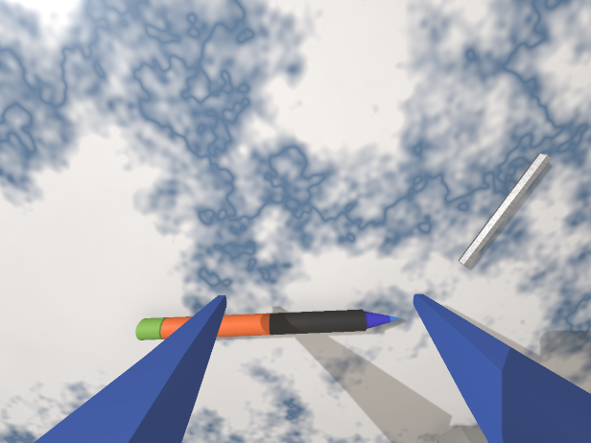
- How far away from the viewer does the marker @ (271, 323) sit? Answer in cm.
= 12.6
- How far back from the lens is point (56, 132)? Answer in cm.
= 11.1
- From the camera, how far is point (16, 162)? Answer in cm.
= 11.4
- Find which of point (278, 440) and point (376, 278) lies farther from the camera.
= point (278, 440)
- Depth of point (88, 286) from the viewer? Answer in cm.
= 13.2
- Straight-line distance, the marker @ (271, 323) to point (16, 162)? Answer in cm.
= 14.8
